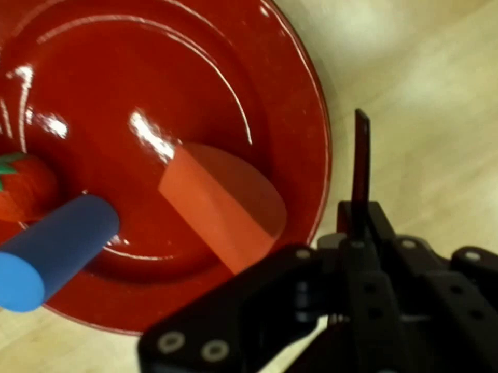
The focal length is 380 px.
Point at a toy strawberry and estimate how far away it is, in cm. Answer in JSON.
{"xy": [15, 183], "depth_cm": 23.9}
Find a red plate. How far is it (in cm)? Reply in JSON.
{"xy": [105, 79], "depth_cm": 23.6}
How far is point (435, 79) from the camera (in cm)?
22.4
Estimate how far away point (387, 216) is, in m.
0.251
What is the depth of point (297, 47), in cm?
21.2
